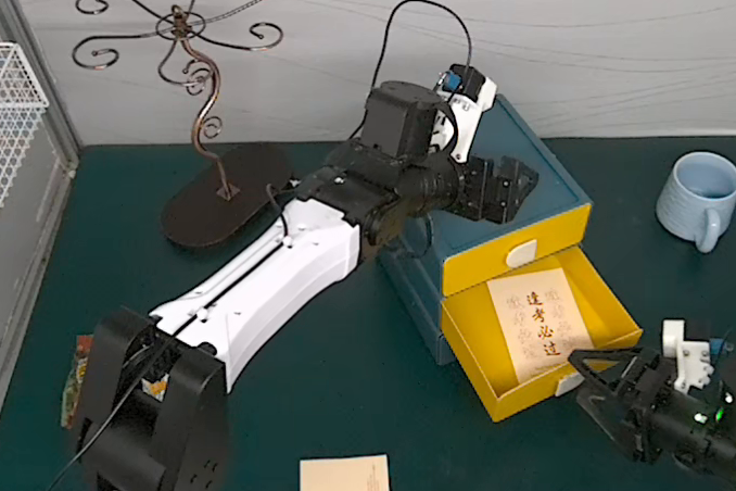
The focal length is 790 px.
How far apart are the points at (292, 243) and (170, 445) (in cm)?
17.3
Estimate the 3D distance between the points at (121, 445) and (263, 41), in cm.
50.2
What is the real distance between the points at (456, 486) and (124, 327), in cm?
50.3
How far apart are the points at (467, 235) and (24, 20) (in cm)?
69.4
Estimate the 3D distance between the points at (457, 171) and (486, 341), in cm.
24.8
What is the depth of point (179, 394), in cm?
49.6
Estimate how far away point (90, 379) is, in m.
0.522
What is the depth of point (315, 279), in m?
0.616
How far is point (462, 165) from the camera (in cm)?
79.0
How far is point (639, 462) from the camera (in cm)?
79.5
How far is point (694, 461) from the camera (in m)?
0.733
